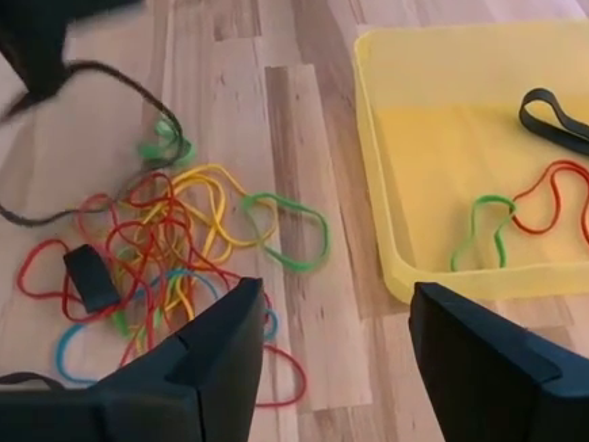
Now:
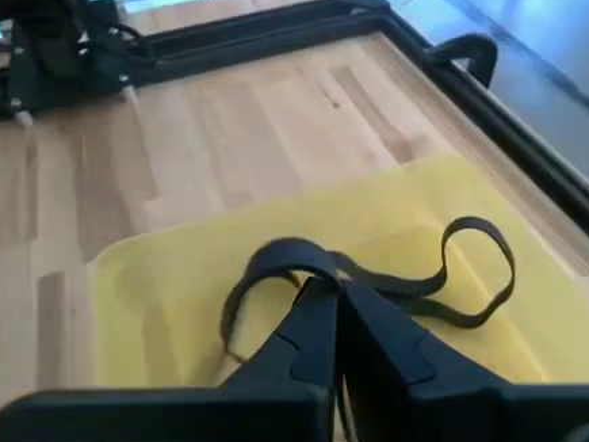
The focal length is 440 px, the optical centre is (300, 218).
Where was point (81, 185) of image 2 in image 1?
[296, 0]
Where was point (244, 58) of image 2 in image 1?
out of view
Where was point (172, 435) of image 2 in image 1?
on the gripper
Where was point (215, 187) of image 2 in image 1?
[421, 24]
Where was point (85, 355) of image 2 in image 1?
[310, 131]
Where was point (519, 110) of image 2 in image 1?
out of view
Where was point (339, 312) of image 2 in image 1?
on the gripper
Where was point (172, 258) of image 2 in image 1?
[406, 60]
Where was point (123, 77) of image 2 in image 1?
out of view
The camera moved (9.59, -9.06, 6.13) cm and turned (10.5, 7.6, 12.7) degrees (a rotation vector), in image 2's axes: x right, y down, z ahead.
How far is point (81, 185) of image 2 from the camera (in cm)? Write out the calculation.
Same point in image 1: (296, 0)
Lens distortion: small
With the camera's turn undone = (296, 0) rotated by (-10.5, -7.6, -12.7) degrees = (203, 102)
Shift in x = 203 - 81 = 122 px
Pixels from centre = 203 - 300 = -97 px
Depth = (focal length · move right - pixels from centre · move ahead) / shift = (440 · 9.59 - (-97) · 6.13) / 122 = (4219.6 - (-594.61)) / 122 = 4814.21 / 122 = 39.5 cm
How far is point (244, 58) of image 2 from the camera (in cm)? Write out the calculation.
Same point in image 1: out of view, so can't triangulate
Depth ≈ 50.7 cm
